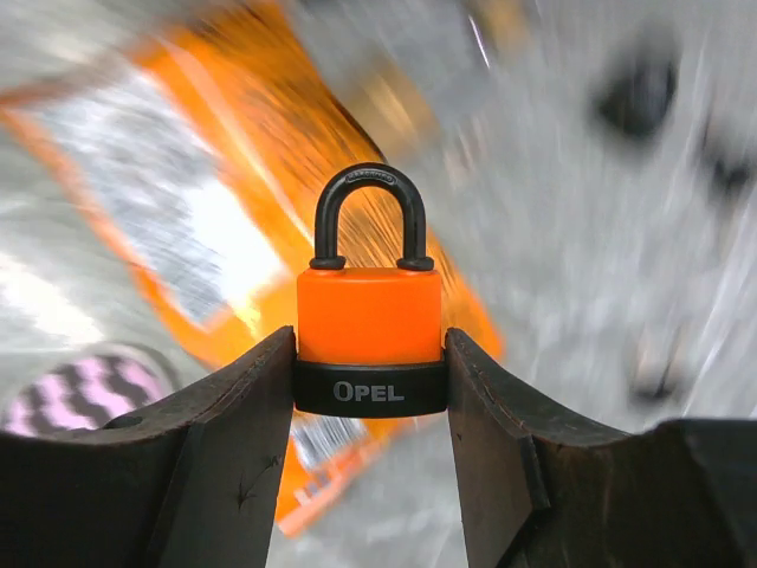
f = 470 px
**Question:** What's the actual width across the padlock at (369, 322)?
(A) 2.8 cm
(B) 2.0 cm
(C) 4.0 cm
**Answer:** (C)

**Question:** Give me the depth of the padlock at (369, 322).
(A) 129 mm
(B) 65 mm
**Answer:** (A)

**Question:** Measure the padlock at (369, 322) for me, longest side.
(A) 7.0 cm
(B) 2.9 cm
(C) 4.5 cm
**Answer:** (A)

